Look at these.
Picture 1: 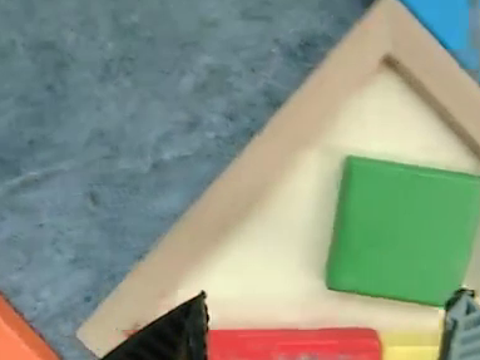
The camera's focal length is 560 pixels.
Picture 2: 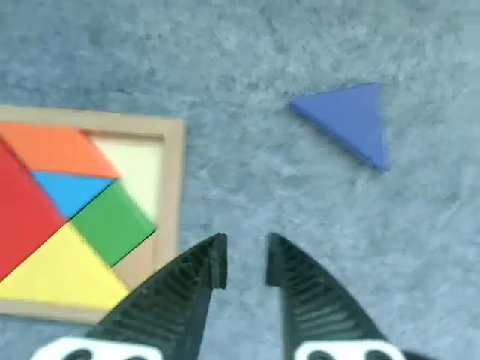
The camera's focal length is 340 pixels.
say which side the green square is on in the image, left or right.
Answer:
left
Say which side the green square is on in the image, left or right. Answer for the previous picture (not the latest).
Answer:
right
